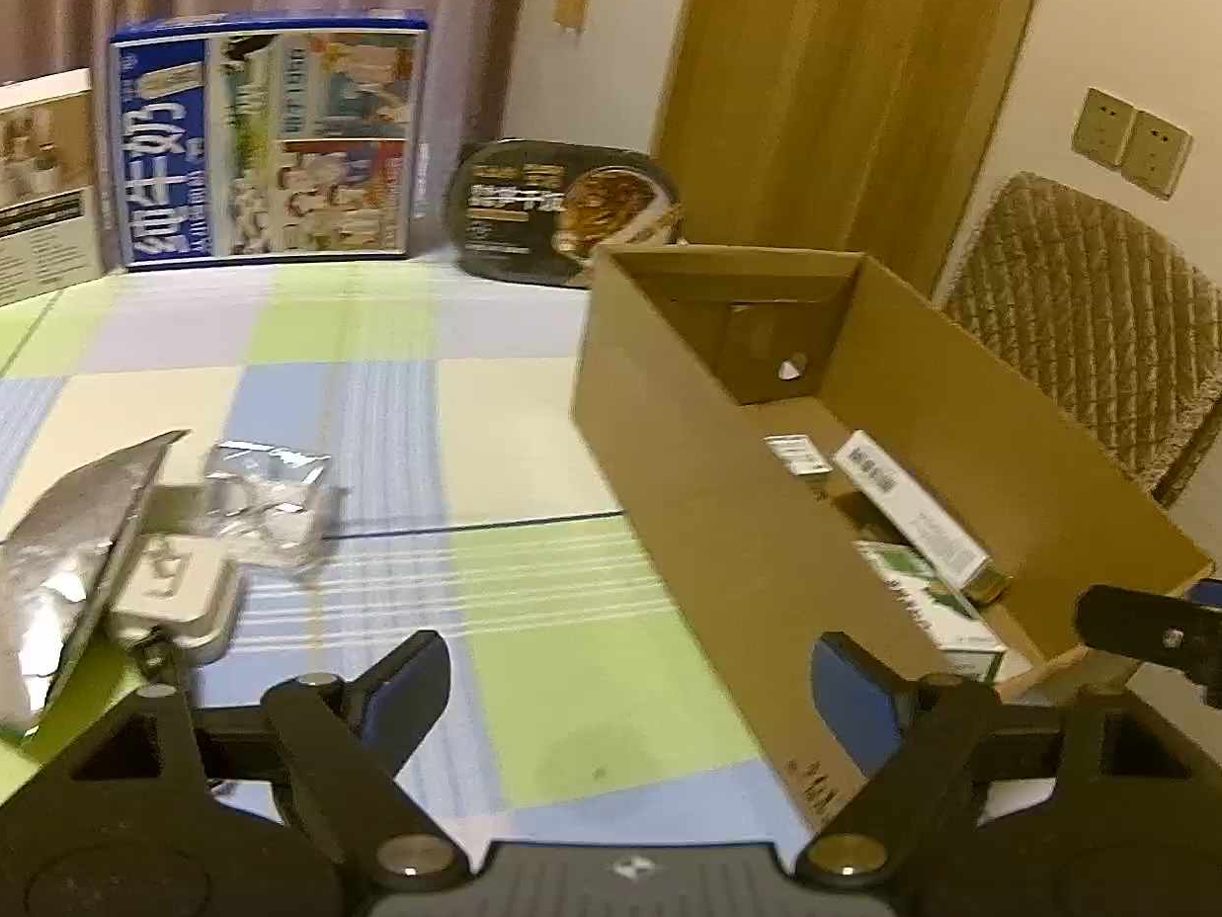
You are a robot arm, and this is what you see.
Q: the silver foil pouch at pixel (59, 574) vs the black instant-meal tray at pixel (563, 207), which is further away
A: the black instant-meal tray
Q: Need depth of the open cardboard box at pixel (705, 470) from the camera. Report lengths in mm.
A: 337 mm
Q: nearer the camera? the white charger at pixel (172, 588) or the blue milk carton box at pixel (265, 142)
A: the white charger
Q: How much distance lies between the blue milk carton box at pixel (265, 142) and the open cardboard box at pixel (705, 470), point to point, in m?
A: 0.479 m
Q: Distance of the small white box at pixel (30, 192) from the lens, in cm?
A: 43.6 cm
